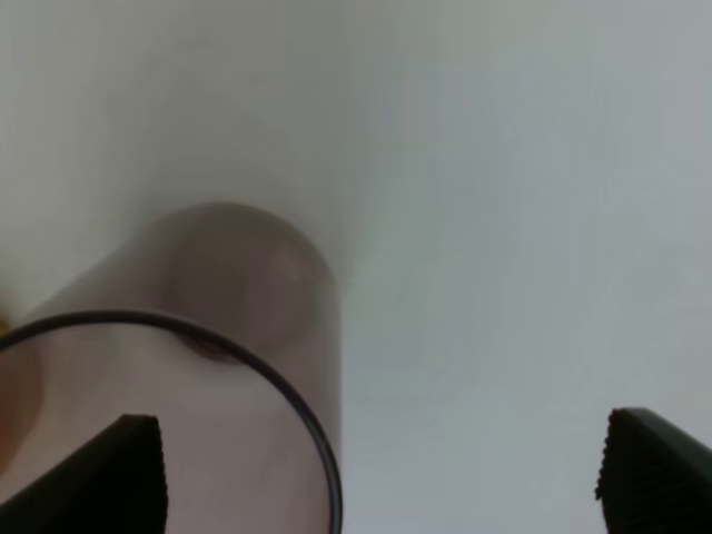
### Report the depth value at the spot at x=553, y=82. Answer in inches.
Looks like 7.6in.

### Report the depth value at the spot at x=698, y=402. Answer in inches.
Looks like 8.7in.

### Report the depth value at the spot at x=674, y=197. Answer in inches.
Looks like 8.0in.

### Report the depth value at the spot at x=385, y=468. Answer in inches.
Looks like 9.1in.

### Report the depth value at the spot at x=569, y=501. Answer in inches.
Looks like 9.2in.

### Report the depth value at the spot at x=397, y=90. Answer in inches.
Looks like 7.6in.

